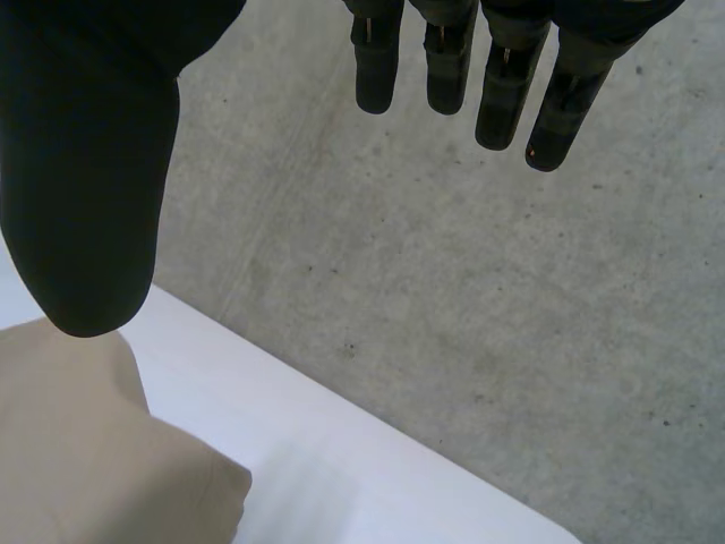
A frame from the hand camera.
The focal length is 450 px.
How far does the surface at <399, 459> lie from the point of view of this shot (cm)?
60.2 cm from the camera.

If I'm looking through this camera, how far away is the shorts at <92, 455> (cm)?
It's roughly 37.7 cm from the lens.

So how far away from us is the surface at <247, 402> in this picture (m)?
0.555 m.

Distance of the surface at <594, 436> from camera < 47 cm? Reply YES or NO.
NO.

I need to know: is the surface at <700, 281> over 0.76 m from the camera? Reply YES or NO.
NO.

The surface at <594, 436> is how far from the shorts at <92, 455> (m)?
Somewhere around 0.615 m.

